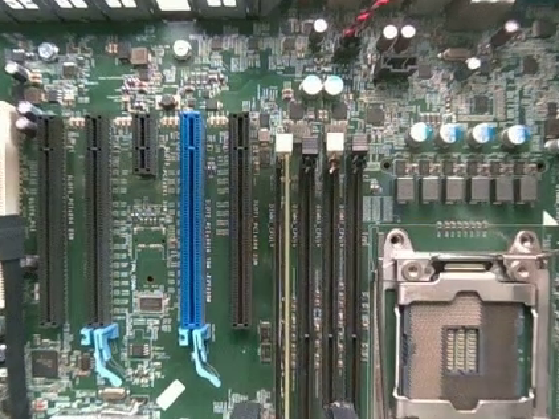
distance camera point (69,238)
A. 0.426 meters
B. 0.119 meters
C. 0.225 meters
Answer: C
Camera-to-ram at pixel (282,318) range?
A. 0.224 meters
B. 0.474 meters
Answer: A
What's the z-distance of the empty processor socket at pixel (458,346) from the camera?
A. 0.119 meters
B. 0.225 meters
Answer: B
How far does the camera sit from the motherboard at pixel (154,265)?
A. 0.360 meters
B. 0.141 meters
C. 0.225 meters
Answer: C
Next, the distance between the empty processor socket at pixel (458,346) and point (69,238).
A. 0.086 meters
B. 0.360 meters
C. 0.176 meters
D. 0.735 meters
Answer: C
For this image, is point (461,119) less than 0.18 meters away from the camera?
A. No
B. Yes
Answer: A
